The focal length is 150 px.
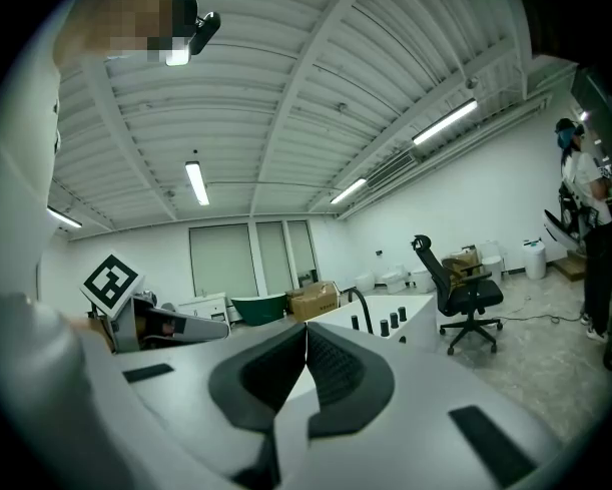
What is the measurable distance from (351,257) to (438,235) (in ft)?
9.37

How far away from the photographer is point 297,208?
4475mm

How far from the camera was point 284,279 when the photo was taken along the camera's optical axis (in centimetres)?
420.9

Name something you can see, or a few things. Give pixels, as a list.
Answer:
- person (584, 207)
- faucet (368, 319)

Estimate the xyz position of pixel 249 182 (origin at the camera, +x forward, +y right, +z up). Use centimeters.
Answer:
(255.3, -102.3, 113.6)

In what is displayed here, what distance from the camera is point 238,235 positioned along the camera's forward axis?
386.1 cm

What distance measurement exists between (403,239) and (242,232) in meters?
4.25

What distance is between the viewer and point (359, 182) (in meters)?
3.06

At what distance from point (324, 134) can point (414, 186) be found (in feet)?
8.43

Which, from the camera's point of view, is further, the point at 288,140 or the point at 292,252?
the point at 292,252

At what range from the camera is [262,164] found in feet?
7.14

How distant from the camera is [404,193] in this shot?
3.34 m

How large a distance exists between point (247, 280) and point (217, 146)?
10.063 feet

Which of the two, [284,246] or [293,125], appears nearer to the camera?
[293,125]

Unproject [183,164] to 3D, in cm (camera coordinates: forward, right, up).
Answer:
(183.5, -192.8, 127.0)

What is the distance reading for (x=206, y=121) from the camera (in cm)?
135.1

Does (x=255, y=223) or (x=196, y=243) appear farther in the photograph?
(x=255, y=223)

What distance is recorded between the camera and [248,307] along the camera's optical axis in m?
2.96
